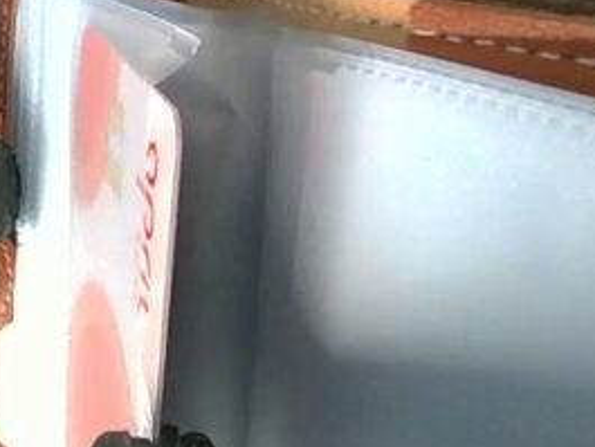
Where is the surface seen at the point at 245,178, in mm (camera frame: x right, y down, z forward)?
(-6, -5, 101)

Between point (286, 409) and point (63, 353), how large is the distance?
4.3cm

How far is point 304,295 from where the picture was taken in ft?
0.323

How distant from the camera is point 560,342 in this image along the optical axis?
0.252 feet

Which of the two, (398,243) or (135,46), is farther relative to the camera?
(135,46)

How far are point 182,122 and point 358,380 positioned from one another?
0.033 m

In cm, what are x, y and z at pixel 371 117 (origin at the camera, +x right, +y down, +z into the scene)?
(0.7, -1.1, 8.9)

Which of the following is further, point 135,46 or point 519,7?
point 135,46

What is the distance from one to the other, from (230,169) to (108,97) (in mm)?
22

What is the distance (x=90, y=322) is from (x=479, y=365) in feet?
0.183

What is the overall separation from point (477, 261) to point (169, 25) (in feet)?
0.165

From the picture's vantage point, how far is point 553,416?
7.8 centimetres

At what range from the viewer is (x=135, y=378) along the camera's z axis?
10.0 centimetres

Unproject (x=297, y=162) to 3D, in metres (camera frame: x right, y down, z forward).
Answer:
(0.000, -0.007, 0.098)

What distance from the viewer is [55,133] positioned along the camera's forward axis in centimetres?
13.4

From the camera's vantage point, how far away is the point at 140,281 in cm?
10.0

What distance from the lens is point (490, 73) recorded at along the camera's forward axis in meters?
0.082

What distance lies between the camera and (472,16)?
88 millimetres

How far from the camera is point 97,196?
0.114 meters
